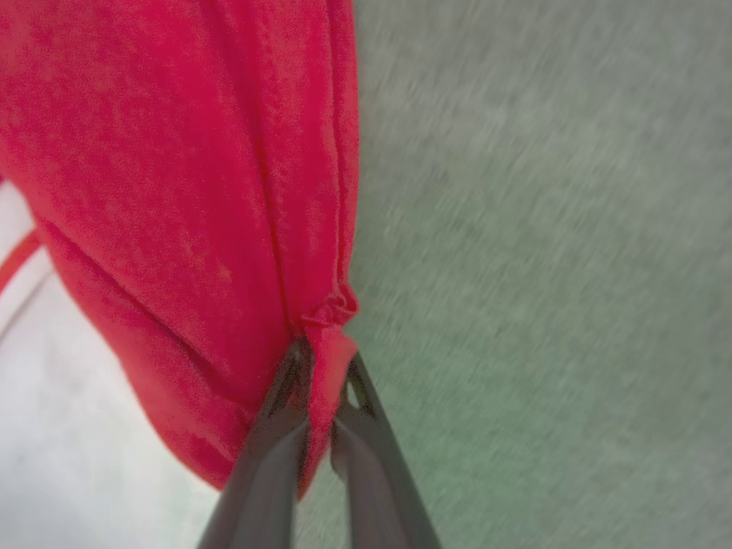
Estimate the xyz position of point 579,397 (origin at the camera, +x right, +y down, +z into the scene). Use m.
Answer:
(0.056, 0.032, 0.120)

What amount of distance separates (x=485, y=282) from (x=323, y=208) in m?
0.045

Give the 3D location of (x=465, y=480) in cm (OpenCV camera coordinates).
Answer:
(2.7, 5.8, 12.4)

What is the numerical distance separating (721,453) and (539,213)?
87 mm

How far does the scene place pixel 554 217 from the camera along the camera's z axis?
0.358 feet

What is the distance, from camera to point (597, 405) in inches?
4.78

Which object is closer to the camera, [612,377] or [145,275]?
[145,275]

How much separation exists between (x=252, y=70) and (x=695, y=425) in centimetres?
14.5

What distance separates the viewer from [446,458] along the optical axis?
4.81 inches

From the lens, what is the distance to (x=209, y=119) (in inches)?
3.54

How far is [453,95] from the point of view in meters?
0.101

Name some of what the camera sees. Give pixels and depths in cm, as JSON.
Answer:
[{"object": "garment", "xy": [178, 181], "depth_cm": 9.2}]

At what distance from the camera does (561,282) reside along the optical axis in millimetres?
113

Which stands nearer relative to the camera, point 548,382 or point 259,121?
point 259,121

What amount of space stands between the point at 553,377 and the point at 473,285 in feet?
0.109

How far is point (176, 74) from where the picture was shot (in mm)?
88

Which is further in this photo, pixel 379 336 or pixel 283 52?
pixel 379 336

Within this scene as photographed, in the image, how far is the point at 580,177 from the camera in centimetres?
10.8
